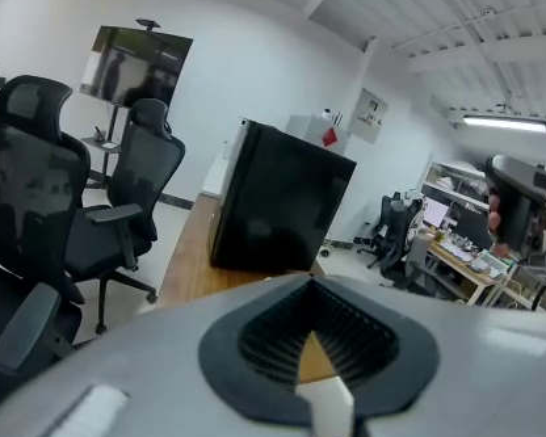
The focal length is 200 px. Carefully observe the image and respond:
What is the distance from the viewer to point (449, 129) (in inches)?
97.70

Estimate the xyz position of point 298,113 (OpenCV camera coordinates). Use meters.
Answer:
(0.269, -1.185, 2.022)

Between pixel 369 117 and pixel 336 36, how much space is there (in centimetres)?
112.0

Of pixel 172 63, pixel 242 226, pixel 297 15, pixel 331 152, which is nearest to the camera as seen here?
pixel 331 152

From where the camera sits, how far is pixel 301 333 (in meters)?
0.110

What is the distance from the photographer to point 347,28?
1.641m

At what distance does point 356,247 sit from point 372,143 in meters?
1.559

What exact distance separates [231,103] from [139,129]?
116.7 centimetres

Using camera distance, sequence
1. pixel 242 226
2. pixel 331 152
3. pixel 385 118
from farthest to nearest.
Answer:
pixel 385 118 > pixel 242 226 > pixel 331 152

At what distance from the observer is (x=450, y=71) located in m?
1.440

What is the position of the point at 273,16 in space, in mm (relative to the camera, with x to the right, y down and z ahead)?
(-80, -2160, 1483)

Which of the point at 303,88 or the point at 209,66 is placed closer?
the point at 209,66

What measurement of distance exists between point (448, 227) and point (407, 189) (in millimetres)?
893

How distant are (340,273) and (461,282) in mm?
1922

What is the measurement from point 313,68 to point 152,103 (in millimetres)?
1816

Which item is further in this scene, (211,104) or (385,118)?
(385,118)

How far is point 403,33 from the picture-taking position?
52.20 inches

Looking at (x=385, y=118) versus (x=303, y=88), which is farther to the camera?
(x=385, y=118)

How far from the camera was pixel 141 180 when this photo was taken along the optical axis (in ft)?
3.277

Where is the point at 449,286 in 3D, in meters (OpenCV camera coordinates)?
(2.307, 1.048, 2.065)

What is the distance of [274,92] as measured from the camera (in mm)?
1879

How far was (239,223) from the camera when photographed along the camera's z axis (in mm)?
614

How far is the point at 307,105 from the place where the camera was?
2.001 m
